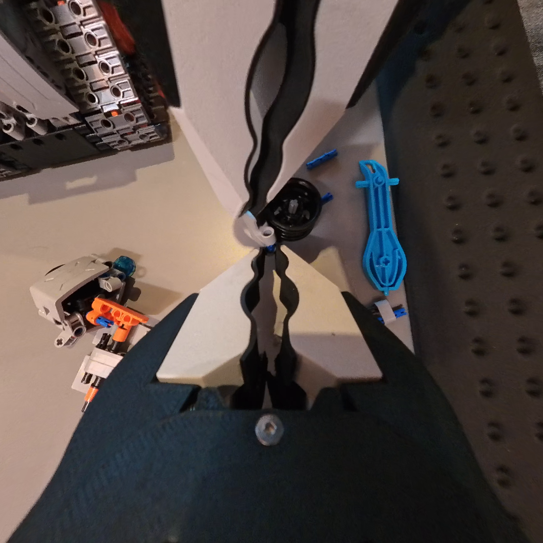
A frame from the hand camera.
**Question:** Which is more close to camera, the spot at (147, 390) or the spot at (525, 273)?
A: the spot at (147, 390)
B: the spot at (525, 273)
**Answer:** A

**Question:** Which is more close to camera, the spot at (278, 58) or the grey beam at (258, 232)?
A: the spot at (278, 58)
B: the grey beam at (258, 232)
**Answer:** A

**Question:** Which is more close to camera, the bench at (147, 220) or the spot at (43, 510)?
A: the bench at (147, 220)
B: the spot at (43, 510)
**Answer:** B

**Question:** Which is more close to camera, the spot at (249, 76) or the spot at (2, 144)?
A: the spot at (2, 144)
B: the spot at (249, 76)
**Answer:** B

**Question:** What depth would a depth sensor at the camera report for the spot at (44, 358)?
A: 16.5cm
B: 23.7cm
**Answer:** A

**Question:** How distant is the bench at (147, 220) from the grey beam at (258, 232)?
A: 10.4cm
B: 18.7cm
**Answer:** A

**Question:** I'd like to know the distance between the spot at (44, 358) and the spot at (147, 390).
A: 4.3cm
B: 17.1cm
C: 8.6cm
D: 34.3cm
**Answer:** B

